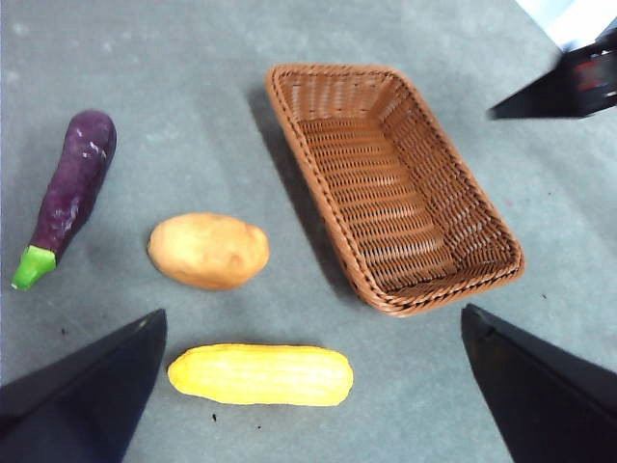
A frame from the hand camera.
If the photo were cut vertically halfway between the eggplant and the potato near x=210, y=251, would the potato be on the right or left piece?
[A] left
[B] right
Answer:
[B] right
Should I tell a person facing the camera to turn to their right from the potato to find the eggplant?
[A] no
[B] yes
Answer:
[B] yes
